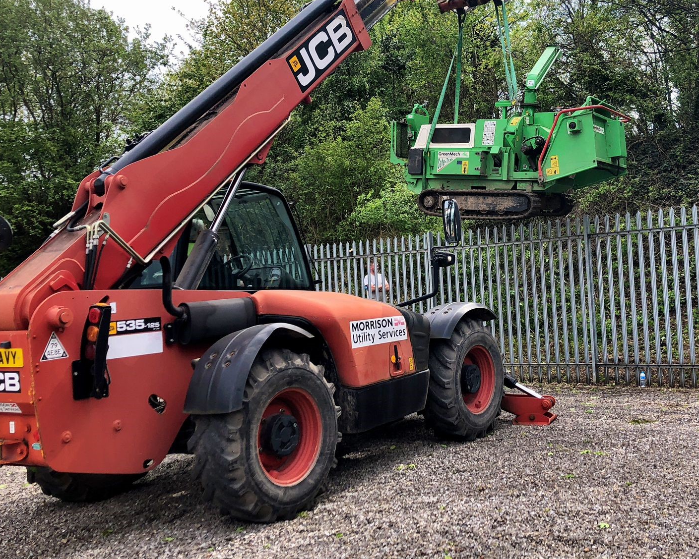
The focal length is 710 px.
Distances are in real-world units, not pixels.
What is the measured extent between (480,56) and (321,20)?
1603 centimetres

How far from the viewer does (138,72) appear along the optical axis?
2733cm

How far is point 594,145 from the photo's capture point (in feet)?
31.5

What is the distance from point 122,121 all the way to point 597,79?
17.8 meters

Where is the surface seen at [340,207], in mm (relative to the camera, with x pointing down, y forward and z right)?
(-1972, 19376, -247)

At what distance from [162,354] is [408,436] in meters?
2.80

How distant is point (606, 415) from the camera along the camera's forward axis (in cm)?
682

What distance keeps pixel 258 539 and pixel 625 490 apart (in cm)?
218

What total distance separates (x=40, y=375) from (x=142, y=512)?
1503 millimetres

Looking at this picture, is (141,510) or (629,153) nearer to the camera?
(141,510)

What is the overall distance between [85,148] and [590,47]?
57.6 ft

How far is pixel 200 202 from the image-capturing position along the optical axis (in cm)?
453

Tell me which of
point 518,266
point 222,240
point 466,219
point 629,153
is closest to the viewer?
point 222,240

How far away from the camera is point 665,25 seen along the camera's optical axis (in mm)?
16296

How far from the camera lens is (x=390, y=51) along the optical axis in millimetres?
23929

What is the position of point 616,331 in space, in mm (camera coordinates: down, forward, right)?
(665, 8823, 3393)

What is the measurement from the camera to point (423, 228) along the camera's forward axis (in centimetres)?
1715

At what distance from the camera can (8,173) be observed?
2467 cm

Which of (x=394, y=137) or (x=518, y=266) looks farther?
(x=394, y=137)

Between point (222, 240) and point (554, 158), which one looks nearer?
point (222, 240)

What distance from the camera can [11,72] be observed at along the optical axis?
25.9 m

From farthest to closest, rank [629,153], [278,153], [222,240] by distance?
[278,153]
[629,153]
[222,240]

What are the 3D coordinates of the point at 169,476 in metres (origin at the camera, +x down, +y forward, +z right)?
(1.50, 5.54, -1.36)
